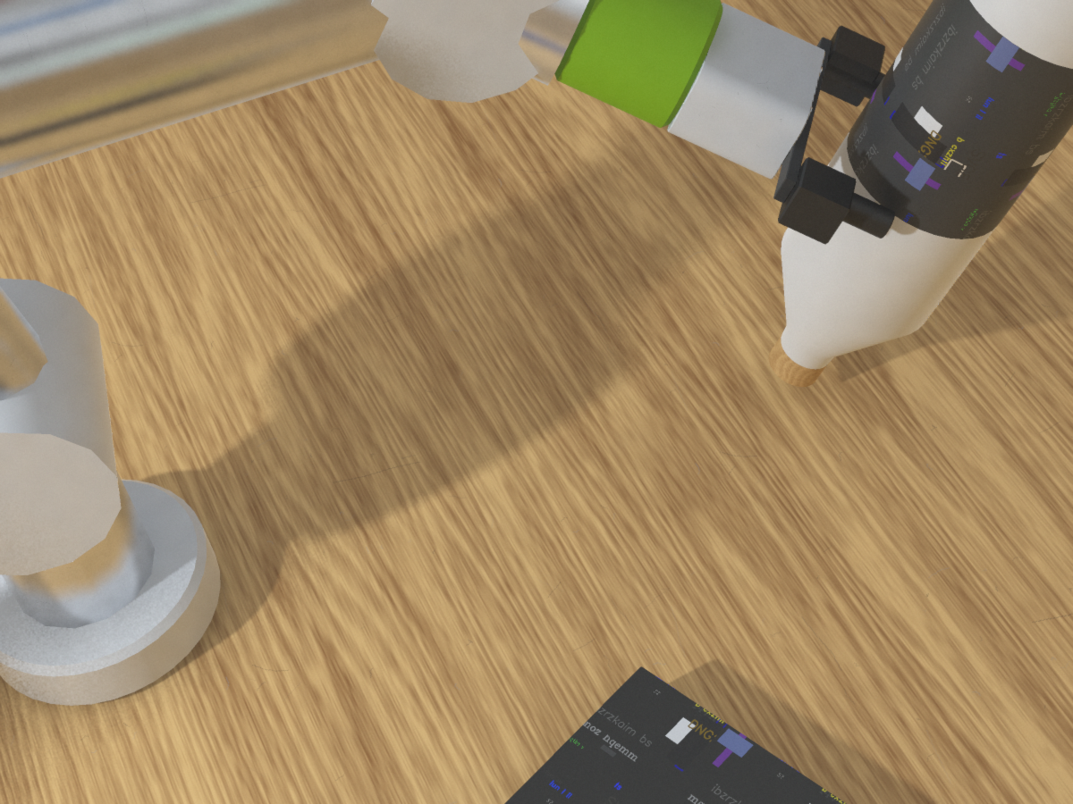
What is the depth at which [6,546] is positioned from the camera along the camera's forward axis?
1022mm

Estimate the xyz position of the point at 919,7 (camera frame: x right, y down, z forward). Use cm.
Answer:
(25.3, -26.0, 138.2)

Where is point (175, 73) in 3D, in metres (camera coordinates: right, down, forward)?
(-0.161, -0.147, 0.938)

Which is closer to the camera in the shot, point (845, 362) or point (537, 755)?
point (537, 755)

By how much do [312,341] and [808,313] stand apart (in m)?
0.33

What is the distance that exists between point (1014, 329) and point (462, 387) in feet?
1.04

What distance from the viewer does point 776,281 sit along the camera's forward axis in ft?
4.05

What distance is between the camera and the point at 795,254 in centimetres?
108.2

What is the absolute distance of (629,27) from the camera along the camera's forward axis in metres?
1.00

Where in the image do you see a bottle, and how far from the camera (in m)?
(932, 171), 0.999 m

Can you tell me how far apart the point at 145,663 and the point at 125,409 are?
0.21 meters

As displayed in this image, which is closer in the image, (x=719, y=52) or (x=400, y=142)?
(x=719, y=52)

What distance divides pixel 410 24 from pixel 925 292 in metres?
0.29

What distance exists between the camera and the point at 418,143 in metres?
1.37

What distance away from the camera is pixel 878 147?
101.5cm

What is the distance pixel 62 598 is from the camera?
3.550 ft

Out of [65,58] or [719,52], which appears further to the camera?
[719,52]

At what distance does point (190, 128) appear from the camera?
56.08 inches
